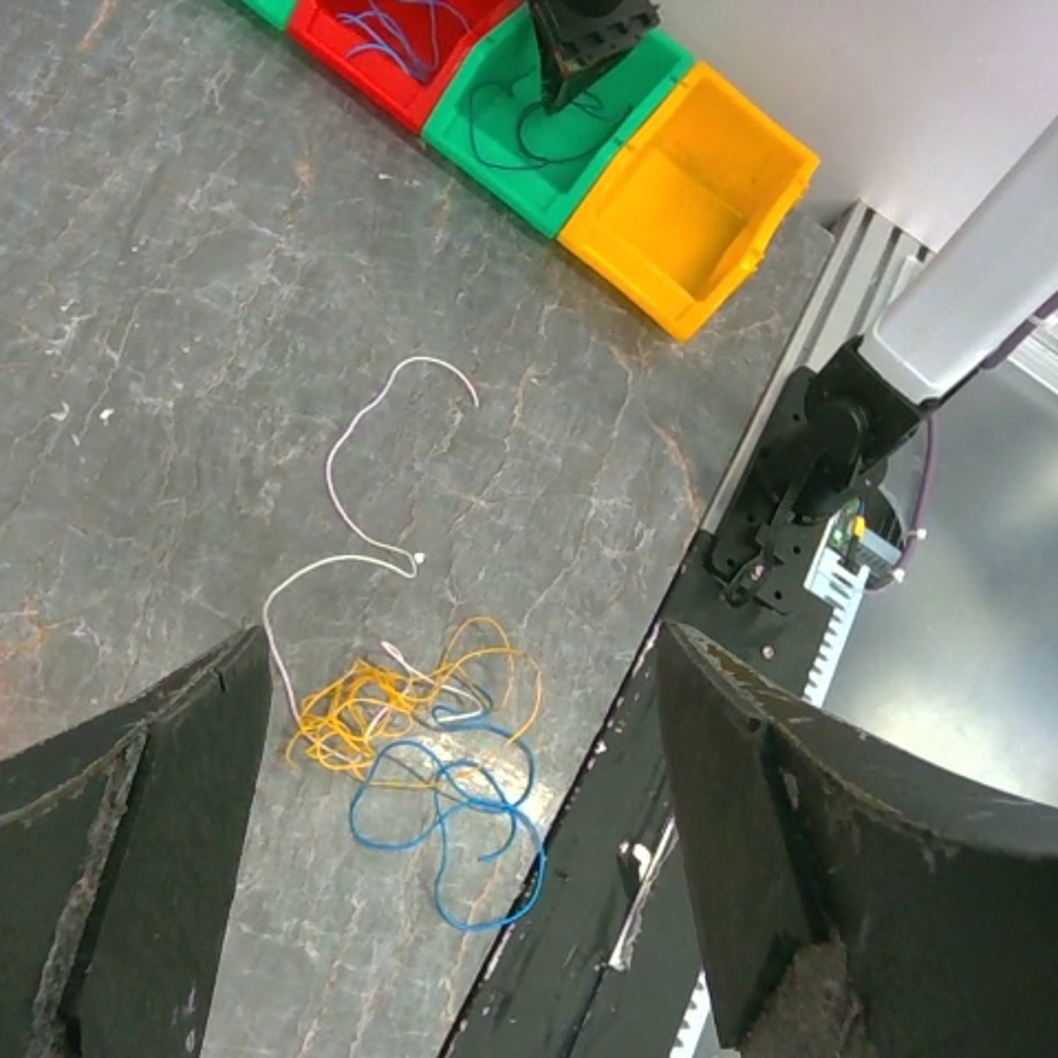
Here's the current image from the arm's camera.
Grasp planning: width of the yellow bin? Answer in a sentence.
The yellow bin is approximately 12.3 cm in width.
